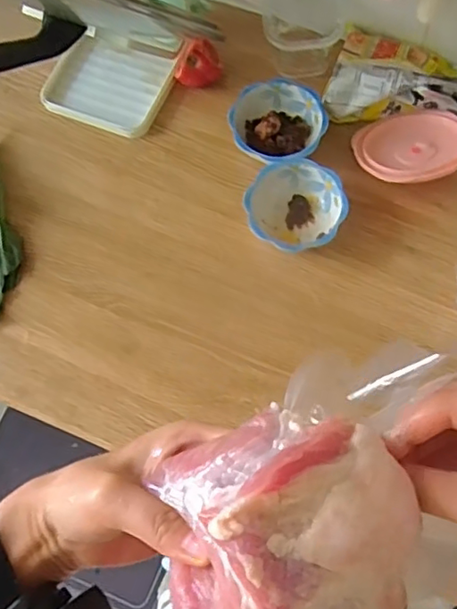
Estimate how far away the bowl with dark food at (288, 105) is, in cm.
66.3
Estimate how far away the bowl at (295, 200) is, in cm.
62.4
